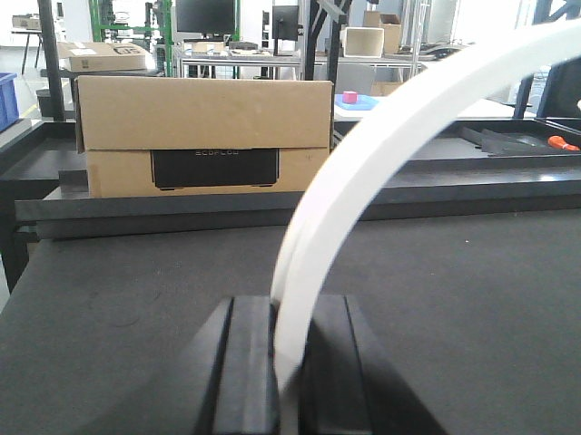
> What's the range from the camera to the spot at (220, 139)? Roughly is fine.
86 cm.
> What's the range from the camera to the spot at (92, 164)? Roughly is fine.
82 cm.
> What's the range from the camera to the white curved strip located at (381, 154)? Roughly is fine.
8 cm.
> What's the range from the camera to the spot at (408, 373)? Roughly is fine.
57 cm.
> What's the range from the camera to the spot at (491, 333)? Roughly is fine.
65 cm.
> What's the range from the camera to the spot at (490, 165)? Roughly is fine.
115 cm.
